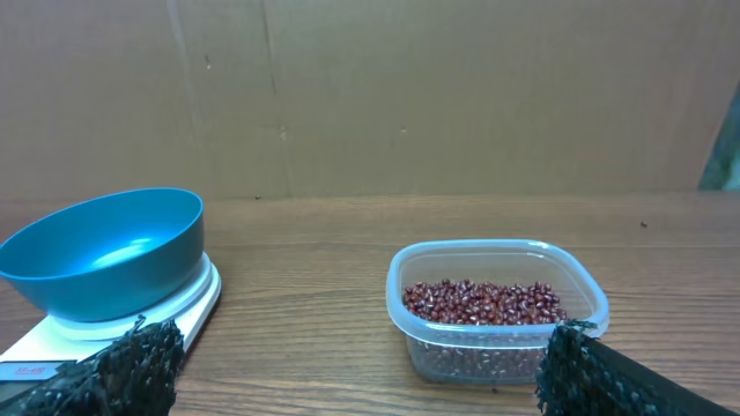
Q: Estimate how far the white scale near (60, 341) sits to the left or right of the gripper tips. Measure in inches. Roughly is fine. Number only. Use signs: + is right.
A: -11
Q: I need to center on the blue bowl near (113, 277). Shift left or right?
A: left
Q: Determine if the end effector, advanced 17in along its pointing direction, would still be short of the blue bowl. Write 1 for yes and 0 for no.
A: 0
Q: Depth estimate for the white scale, please. Measure in inches. Roughly is fine. Number only.
A: 13
